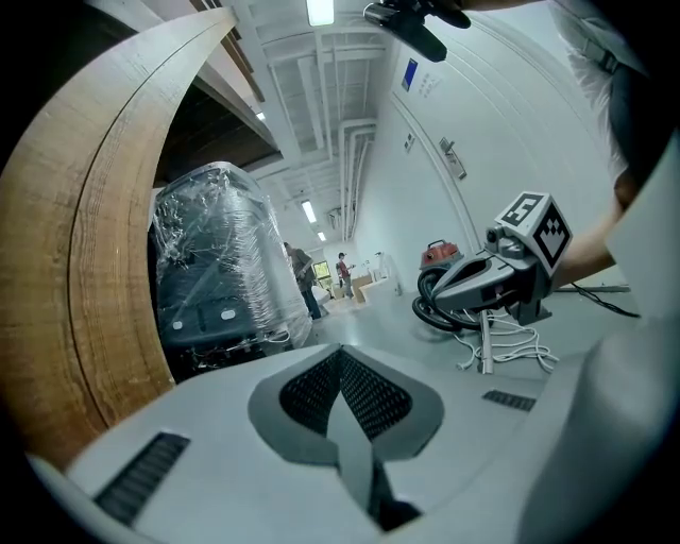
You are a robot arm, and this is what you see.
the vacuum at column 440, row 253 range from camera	0.95 m.
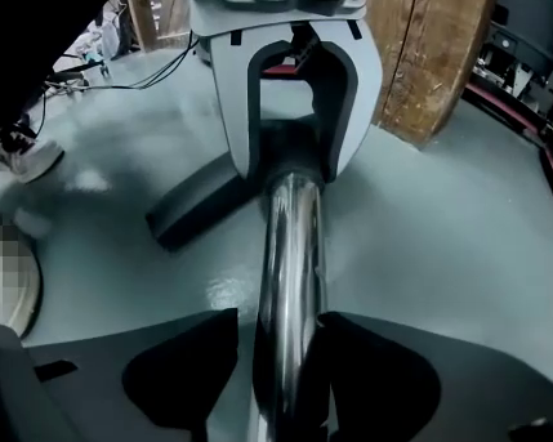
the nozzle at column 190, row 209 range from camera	0.14 m.
